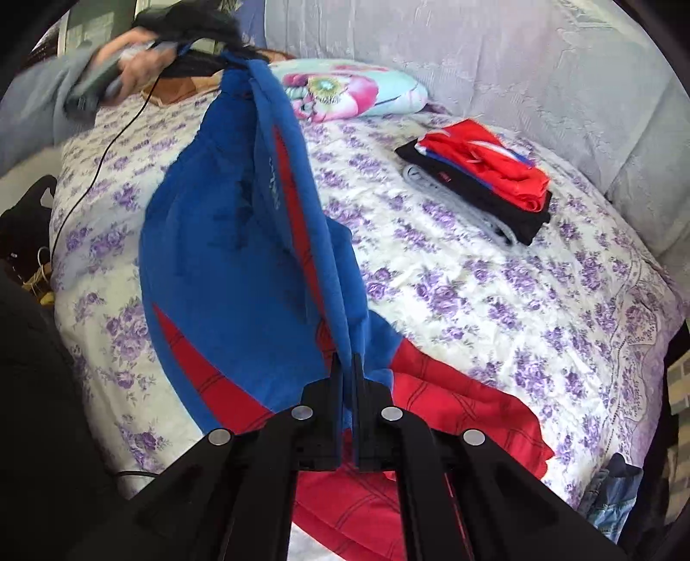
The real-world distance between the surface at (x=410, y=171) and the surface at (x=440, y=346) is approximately 0.323 meters.
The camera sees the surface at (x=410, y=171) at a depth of 0.428 meters.
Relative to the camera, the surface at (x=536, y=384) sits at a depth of 0.245 meters.
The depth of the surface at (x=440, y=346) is 0.254 meters.
